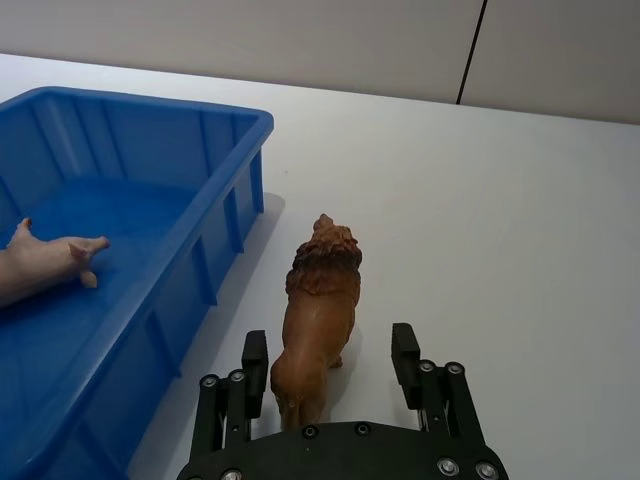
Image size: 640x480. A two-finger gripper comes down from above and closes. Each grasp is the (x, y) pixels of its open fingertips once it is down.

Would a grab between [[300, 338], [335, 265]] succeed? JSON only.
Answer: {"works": false, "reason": "too_narrow"}

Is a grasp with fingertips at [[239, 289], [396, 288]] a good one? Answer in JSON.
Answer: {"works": true}

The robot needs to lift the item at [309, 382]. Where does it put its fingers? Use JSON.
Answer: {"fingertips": [[258, 315], [379, 326]]}

